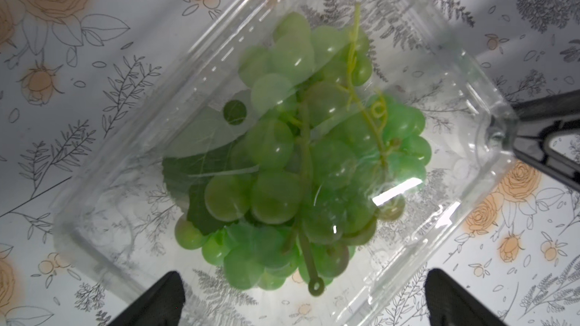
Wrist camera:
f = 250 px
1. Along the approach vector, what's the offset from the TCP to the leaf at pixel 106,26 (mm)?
94 mm
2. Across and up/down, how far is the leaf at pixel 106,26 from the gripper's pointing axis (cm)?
11.3 cm left, then 7.8 cm up
